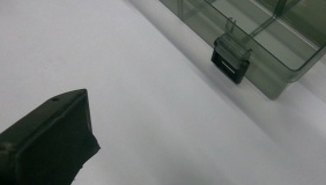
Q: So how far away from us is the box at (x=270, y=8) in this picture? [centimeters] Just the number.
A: 19.7
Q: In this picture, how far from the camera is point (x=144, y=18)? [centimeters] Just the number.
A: 20.8
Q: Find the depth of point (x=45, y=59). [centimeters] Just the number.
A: 19.7
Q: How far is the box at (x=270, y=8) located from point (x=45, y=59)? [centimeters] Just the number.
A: 18.1
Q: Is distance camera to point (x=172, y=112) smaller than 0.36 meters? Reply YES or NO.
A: YES.
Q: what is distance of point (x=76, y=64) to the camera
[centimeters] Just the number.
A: 19.3
